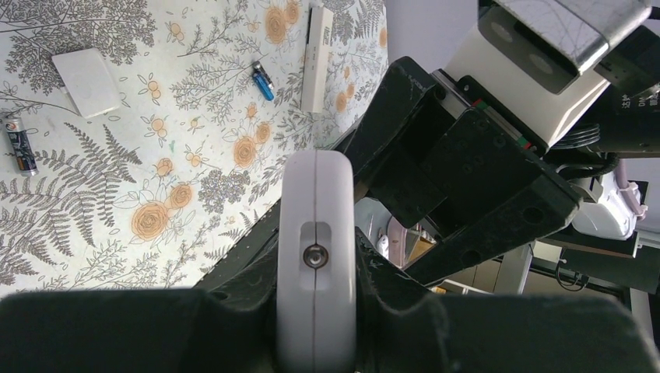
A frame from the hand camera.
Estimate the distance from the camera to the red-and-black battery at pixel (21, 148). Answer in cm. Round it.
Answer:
24 centimeters
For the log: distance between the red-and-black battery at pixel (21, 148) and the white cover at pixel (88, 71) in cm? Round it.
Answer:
8 centimeters
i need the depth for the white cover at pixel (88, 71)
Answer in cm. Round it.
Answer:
26 centimeters
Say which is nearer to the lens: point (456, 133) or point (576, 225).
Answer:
point (456, 133)
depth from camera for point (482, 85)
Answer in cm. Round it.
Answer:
15 centimeters
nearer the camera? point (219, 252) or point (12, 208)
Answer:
point (12, 208)
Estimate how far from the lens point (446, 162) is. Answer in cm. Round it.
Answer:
16 centimeters
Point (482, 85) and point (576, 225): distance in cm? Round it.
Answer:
36 centimeters
